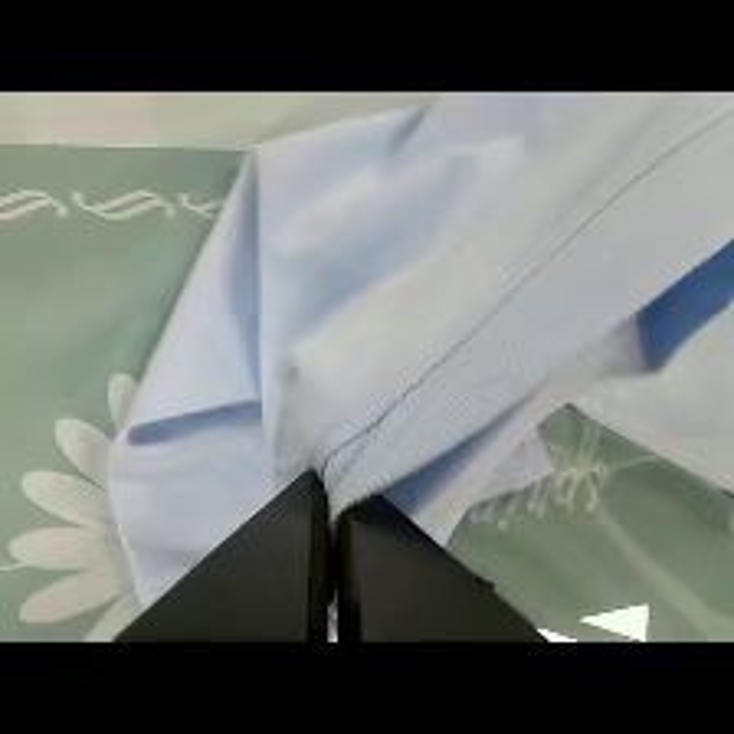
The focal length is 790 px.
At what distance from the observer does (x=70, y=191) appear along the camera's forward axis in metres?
0.245

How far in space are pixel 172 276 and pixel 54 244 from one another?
37 millimetres

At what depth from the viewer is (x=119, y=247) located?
0.827ft

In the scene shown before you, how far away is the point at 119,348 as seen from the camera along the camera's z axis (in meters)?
0.255

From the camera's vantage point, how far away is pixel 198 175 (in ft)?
0.850

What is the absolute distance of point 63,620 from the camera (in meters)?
0.257

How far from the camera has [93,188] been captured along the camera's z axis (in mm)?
248

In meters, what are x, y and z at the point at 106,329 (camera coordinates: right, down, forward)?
(-0.076, -0.016, 0.253)

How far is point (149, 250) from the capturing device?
25.5cm

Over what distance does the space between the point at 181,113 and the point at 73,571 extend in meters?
0.154

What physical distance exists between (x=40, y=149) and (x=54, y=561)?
131mm

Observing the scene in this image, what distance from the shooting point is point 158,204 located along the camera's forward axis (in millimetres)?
255

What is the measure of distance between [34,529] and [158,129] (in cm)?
13.5

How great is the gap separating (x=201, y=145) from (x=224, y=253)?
0.038 m

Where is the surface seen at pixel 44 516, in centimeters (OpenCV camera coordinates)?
(-9.5, 4.4, 25.2)

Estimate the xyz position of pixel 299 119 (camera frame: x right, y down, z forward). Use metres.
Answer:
(-0.015, -0.090, 0.271)

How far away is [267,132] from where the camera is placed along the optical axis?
0.267m

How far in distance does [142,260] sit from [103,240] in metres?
0.013
